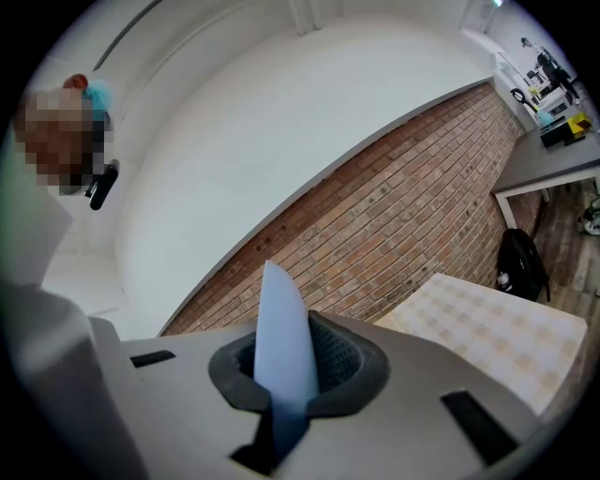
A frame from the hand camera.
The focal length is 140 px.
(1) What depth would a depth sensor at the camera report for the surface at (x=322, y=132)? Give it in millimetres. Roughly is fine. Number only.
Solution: 567
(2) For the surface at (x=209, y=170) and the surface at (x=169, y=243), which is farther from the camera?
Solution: surface at (x=169, y=243)
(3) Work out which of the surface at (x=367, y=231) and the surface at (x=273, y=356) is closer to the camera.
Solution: surface at (x=273, y=356)
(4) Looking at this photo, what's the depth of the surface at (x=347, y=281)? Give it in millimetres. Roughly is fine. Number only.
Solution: 702
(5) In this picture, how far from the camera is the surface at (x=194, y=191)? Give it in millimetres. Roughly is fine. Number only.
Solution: 751
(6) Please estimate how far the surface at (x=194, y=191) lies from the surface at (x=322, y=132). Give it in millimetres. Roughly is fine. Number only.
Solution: 824
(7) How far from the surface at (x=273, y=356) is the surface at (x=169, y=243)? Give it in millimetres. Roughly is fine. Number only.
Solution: 1249
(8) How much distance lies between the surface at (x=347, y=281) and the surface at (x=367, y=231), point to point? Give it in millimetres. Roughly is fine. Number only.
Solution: 279
